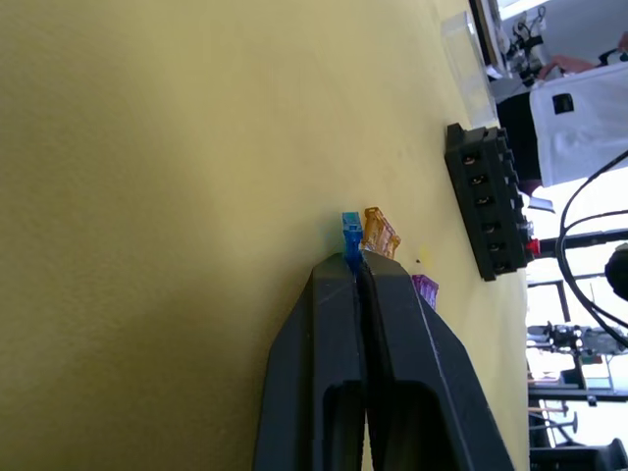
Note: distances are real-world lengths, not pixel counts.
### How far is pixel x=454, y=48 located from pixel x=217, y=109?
304 millimetres

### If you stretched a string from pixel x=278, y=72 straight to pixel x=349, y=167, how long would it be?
38 millimetres

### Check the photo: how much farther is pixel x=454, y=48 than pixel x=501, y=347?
49 millimetres

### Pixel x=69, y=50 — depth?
59 millimetres

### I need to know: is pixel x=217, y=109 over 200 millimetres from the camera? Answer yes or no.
No

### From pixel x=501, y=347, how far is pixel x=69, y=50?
294 millimetres

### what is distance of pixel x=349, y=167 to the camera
125 millimetres

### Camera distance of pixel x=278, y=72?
102 millimetres

